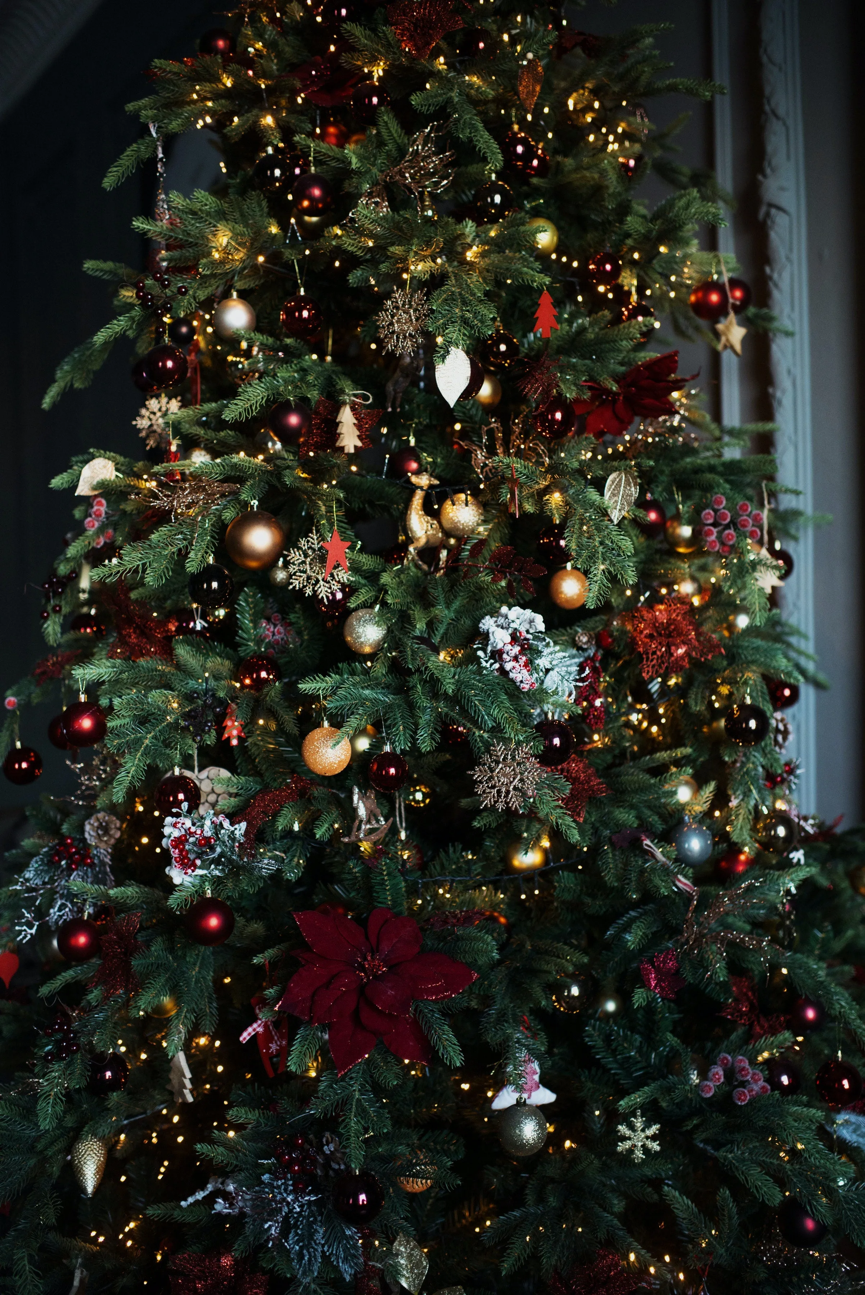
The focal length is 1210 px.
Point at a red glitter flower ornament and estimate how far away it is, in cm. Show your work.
Location: (368, 983)
Endpoints: (301, 970), (464, 988)
Apparent size = √((464 - 301)² + (988 - 970)²) = 164 px
Physical size ≈ 21.5 cm
Depth = focal length × physical size / apparent size = 1210 × 21.5 / 164 = 158.6 cm
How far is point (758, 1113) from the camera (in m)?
1.677
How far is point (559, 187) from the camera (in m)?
1.958
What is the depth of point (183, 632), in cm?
180.3
